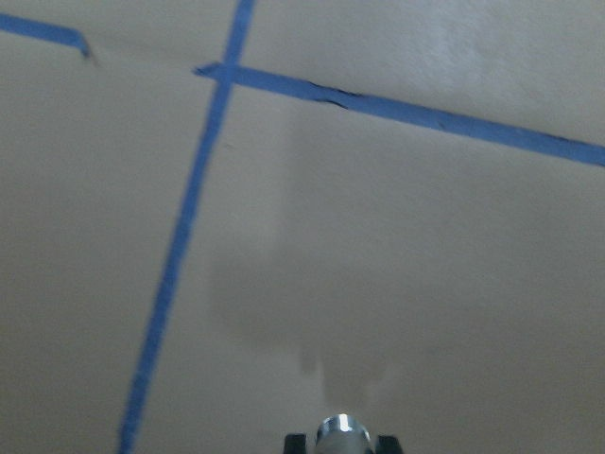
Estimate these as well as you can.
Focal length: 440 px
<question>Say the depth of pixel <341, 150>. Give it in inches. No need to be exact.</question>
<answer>9 inches.</answer>
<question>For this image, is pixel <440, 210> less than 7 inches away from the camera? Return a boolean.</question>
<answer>False</answer>
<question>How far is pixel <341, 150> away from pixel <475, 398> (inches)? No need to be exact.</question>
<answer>5 inches.</answer>
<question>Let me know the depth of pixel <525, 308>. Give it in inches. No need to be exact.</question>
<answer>8 inches.</answer>
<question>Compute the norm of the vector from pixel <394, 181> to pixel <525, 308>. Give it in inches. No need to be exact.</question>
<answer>3 inches.</answer>
